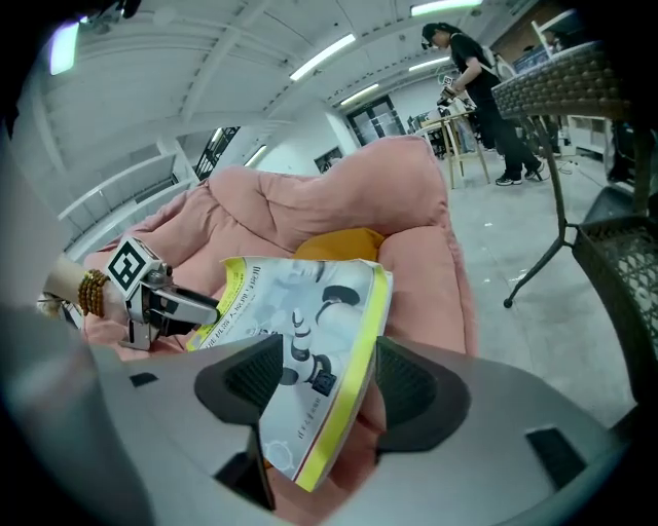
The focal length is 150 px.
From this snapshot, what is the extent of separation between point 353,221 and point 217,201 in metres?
0.504

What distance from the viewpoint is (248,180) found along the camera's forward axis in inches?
17.00

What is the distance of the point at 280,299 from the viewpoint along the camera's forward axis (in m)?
0.177

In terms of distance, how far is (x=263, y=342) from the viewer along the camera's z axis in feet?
0.254

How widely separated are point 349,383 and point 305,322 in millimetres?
66

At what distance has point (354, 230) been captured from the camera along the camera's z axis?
0.264 m

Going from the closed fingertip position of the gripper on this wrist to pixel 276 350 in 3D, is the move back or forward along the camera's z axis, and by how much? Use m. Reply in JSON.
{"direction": "back", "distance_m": 0.025}

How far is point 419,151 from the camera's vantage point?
19.5 centimetres

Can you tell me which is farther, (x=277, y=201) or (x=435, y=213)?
(x=277, y=201)

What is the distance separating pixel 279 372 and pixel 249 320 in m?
0.122

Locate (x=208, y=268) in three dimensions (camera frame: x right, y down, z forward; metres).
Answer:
(-0.335, 0.021, 0.369)

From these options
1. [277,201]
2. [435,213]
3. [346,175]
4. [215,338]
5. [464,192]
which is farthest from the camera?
[464,192]

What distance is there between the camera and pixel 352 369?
4.04 inches

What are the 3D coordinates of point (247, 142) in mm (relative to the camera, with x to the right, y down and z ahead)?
(-2618, -3807, 3926)

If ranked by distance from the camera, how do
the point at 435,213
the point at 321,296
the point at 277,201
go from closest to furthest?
the point at 321,296 < the point at 435,213 < the point at 277,201

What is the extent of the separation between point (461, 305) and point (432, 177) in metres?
0.189

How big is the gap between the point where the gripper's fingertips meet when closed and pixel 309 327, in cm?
3.0

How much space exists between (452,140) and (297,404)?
161.80 inches

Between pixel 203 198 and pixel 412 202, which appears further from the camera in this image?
pixel 203 198

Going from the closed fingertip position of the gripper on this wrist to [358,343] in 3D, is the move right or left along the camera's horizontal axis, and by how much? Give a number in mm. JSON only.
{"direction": "right", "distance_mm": 28}

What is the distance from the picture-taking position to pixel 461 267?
169 mm

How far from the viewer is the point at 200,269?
361 mm

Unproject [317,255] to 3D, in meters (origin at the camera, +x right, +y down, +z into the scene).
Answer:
(-0.019, -0.009, 0.245)

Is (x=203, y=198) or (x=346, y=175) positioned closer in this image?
(x=346, y=175)

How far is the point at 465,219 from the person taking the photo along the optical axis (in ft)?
2.864

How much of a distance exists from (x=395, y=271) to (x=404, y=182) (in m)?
0.138

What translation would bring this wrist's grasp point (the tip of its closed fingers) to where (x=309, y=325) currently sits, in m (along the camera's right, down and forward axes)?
(-0.010, 0.005, 0.028)
